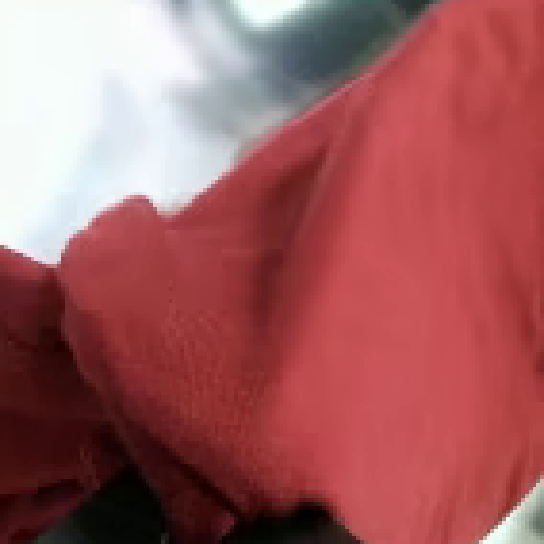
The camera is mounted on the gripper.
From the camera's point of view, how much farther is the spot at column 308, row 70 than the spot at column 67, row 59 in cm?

9.6 centimetres.

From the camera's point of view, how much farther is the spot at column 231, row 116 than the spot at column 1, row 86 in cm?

9.2 centimetres.

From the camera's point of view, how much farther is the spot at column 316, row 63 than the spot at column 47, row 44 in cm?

10.6 centimetres.

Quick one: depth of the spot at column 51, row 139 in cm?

46.8 centimetres.

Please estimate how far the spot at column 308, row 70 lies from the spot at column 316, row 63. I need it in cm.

0.9 centimetres.

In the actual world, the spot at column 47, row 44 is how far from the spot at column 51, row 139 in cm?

5.2 centimetres.

